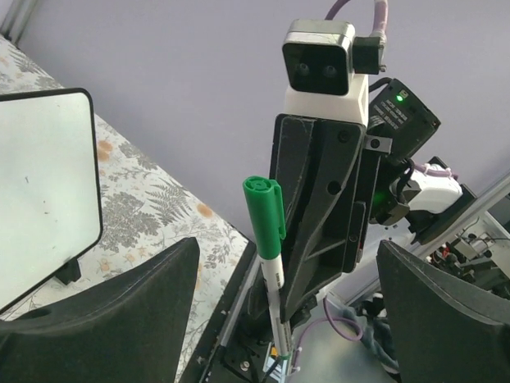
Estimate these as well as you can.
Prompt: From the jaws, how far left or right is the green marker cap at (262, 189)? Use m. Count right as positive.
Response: -0.010

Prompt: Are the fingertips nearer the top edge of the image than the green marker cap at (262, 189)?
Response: no

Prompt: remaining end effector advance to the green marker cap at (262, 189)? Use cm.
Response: 1.0

